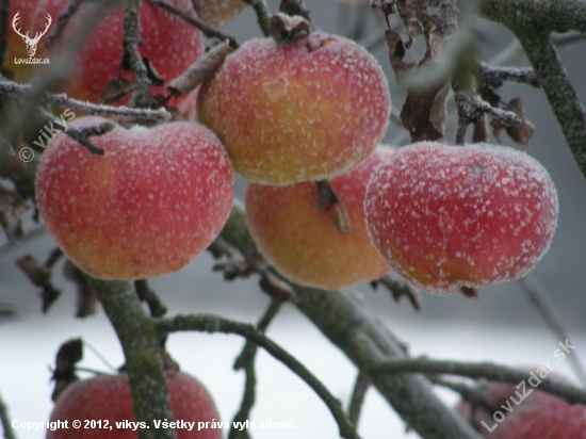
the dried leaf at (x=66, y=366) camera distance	513 millimetres
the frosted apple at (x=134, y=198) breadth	70 millimetres
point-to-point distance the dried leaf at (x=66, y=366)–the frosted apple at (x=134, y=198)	166 millimetres
